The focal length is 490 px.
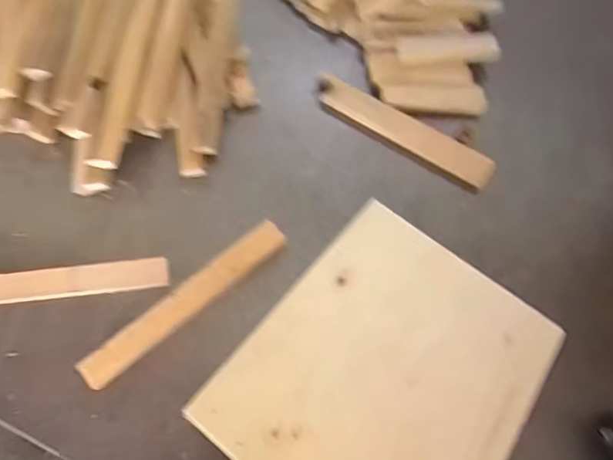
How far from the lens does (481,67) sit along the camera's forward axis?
798 mm

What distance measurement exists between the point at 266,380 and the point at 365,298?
15.1 centimetres

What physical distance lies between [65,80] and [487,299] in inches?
24.93

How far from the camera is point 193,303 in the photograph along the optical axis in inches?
23.36

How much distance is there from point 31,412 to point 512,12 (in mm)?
990

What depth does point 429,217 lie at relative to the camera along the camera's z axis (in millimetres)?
674

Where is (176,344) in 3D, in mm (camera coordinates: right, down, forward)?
(-155, 137, 582)

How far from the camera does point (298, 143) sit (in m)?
0.70

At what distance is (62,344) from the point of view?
0.59 metres

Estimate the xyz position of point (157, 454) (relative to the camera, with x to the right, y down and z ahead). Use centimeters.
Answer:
(-17.1, 25.8, 55.9)

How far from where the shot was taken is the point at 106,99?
66.0 cm

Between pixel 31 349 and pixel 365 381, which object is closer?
pixel 365 381

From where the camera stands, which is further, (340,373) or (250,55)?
(250,55)

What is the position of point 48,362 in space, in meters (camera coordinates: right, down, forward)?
(-0.313, 0.161, 0.589)

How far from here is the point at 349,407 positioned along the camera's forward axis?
1.685 ft

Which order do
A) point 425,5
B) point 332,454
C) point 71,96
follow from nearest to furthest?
point 332,454 → point 71,96 → point 425,5

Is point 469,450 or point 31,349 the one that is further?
point 31,349

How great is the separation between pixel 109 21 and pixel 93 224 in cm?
30.1

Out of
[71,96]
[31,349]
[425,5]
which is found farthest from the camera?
[425,5]

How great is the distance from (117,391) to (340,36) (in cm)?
63.2

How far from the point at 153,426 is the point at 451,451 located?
1.093ft

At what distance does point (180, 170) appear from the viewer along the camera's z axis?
0.68 metres

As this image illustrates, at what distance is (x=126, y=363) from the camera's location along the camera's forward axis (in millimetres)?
570
